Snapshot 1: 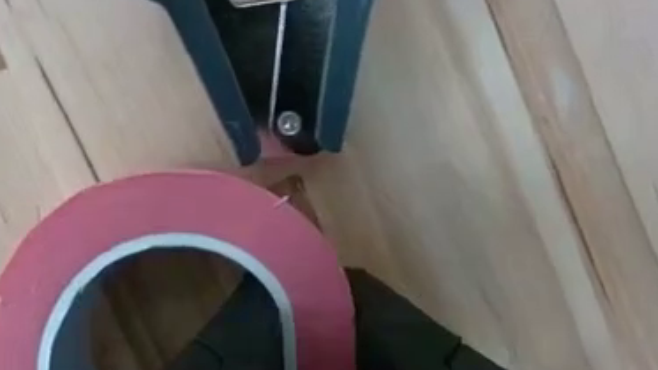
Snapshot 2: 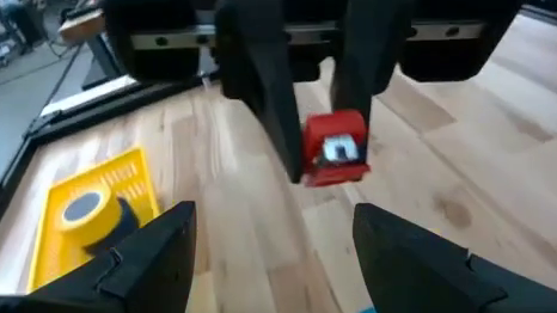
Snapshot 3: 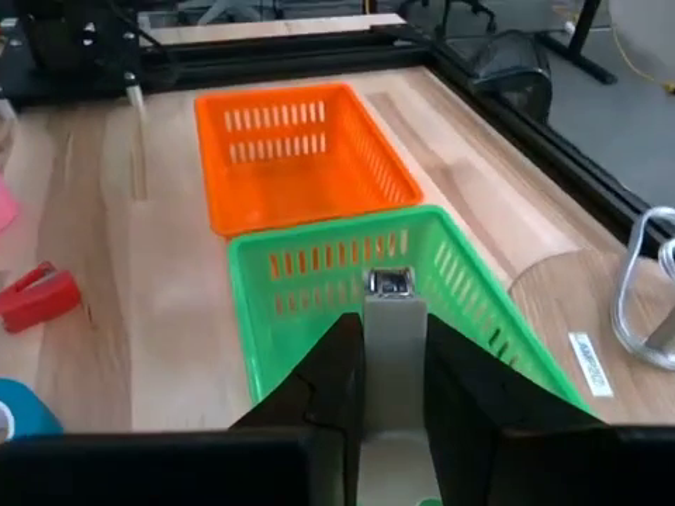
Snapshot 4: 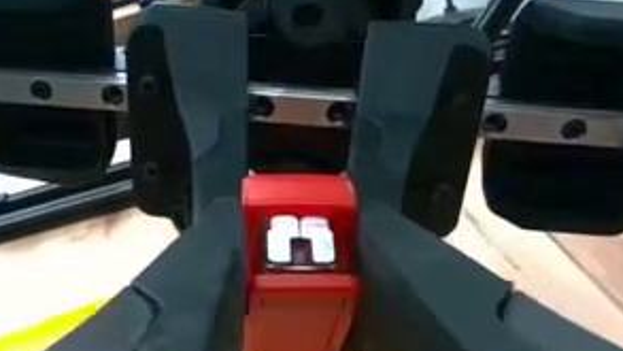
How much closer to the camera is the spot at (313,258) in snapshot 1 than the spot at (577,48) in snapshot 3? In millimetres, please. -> 2756 millimeters
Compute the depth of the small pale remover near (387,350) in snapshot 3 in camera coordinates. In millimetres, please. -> Roughly 89 millimeters
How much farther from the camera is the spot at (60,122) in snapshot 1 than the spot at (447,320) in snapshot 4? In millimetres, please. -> 33 millimeters
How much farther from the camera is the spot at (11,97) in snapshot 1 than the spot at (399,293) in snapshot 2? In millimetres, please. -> 20 millimeters
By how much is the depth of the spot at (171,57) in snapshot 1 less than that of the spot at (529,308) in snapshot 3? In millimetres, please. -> 116 millimeters
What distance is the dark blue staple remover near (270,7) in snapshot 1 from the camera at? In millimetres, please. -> Roughly 90 millimeters
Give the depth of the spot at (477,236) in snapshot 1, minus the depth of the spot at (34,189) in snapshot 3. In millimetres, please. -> -218 millimeters
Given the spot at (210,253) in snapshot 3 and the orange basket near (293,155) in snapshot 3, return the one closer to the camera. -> The spot at (210,253) in snapshot 3
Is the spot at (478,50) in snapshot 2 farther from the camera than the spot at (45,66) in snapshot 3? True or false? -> False
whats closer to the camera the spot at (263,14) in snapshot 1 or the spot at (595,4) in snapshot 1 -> The spot at (263,14) in snapshot 1
